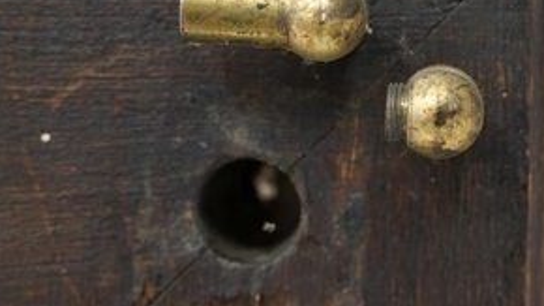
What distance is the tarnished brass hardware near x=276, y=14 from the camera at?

Around 22.9 centimetres.

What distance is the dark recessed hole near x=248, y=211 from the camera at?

Around 25.2 centimetres.

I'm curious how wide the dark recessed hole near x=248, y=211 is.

Just about 1.4 centimetres.

